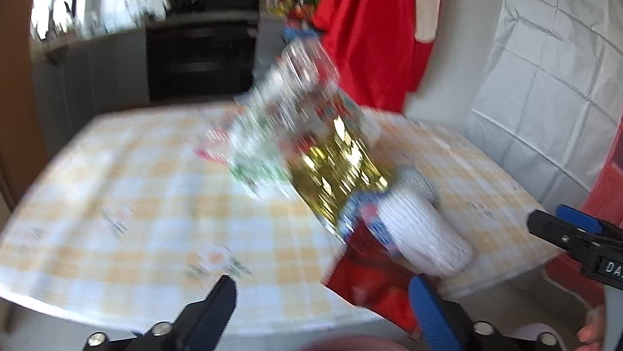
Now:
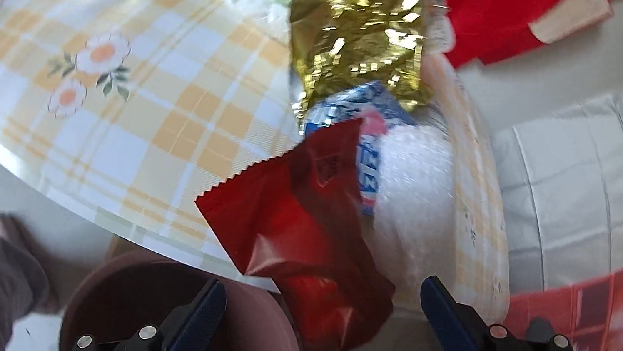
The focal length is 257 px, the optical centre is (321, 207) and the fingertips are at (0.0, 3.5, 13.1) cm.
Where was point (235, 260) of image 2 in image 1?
[349, 303]
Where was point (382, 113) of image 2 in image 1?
[370, 201]
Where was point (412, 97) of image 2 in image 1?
[380, 178]
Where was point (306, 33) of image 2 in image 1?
[306, 190]
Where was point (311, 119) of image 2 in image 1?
[341, 230]
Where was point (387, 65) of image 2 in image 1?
[355, 172]
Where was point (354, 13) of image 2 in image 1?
[320, 161]
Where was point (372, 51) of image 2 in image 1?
[343, 170]
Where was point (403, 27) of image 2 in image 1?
[347, 144]
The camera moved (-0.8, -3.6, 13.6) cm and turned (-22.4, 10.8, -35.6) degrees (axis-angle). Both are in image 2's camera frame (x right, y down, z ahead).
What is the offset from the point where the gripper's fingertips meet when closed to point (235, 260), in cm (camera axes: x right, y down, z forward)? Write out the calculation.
In image 1: (349, 303)
Lens distortion: too large to triangulate
Estimated depth ≈ 10.1 cm
Right of the camera ≈ -3.6 cm
Down from the camera ≈ 2.2 cm
From the fingertips = (right, down, depth) − fingertips = (-3.6, 2.2, 10.1) − (0.0, 3.5, 13.1) = (-3.6, -1.3, -3.0) cm
If I closed now, would that point be between the fingertips? no
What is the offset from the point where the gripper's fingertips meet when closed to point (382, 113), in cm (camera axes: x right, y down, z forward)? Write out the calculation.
In image 1: (370, 201)
Lens distortion: too large to triangulate
Estimated depth ≈ 16.3 cm
Right of the camera ≈ 4.1 cm
Down from the camera ≈ -6.3 cm
From the fingertips = (right, down, depth) − fingertips = (4.1, -6.3, 16.3) − (0.0, 3.5, 13.1) = (4.1, -9.8, 3.2) cm
If I closed now, would that point be between the fingertips? no
